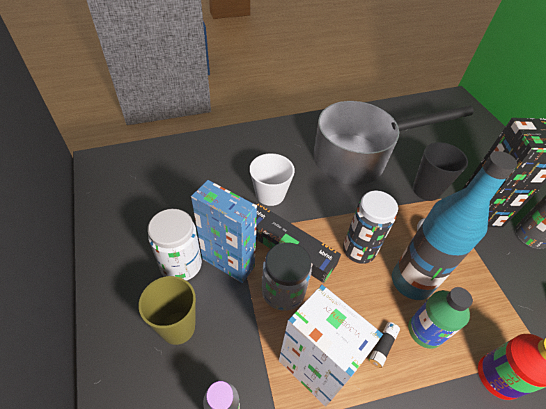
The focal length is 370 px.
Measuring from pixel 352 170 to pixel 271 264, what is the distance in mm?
318

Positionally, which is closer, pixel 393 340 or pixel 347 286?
pixel 393 340

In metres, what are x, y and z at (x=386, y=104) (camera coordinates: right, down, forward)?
(0.305, -0.267, 0.993)

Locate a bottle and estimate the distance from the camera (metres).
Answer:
[450,231], 0.498 metres

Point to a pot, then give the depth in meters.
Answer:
(364, 136), 0.892 meters

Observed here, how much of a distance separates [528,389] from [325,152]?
0.510 meters

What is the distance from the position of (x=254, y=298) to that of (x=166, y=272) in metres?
0.152

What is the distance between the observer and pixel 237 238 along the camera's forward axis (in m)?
0.540

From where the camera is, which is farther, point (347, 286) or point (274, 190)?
point (274, 190)

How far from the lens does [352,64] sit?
2404 millimetres

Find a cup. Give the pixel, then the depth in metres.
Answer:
[437, 177], 0.721 metres

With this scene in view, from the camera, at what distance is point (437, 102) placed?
1011mm

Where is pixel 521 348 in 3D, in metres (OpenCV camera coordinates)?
(0.331, 0.192, 0.493)

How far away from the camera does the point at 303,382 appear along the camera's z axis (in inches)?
21.06

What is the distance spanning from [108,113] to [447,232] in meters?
1.910

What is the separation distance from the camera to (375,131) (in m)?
0.863

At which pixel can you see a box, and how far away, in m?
(326, 343), 0.421 m

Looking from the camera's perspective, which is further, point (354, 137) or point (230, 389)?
point (354, 137)

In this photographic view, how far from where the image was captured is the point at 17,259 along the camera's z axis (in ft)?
1.515

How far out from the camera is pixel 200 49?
1731 mm

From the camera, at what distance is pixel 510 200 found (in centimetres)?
68.5
